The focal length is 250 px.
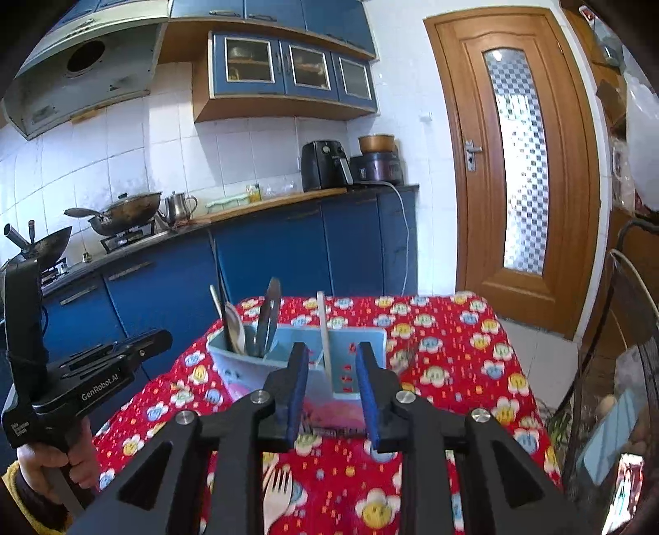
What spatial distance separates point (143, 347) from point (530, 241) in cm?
154.3

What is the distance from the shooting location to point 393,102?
1.28 m

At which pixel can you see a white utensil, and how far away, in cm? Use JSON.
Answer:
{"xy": [325, 338], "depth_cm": 26.0}

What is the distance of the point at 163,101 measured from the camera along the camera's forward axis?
79.8cm

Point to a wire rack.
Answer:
[617, 371]

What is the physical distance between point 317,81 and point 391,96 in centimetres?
53.9

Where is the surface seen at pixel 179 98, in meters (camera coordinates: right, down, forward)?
(-0.774, -0.967, 0.850)

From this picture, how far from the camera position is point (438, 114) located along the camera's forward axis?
3.683 feet

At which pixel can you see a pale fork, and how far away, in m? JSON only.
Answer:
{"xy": [276, 490], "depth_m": 0.183}

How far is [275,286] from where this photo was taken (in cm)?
24.9

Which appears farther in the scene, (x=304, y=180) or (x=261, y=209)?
(x=304, y=180)

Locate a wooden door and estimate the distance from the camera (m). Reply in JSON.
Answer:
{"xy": [518, 165], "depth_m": 0.931}

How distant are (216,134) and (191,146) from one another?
0.15m

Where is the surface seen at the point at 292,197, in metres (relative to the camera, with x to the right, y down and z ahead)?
(-0.139, -0.327, 0.884)

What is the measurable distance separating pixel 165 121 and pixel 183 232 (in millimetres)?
787

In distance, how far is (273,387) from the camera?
8.7 cm

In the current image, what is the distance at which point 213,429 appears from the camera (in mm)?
65

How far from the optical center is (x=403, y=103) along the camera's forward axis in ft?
4.06

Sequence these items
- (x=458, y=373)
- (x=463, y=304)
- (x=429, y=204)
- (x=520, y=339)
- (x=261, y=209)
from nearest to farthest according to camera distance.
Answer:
(x=458, y=373)
(x=463, y=304)
(x=261, y=209)
(x=520, y=339)
(x=429, y=204)

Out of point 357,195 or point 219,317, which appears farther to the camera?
point 357,195

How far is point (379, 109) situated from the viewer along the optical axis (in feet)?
4.50
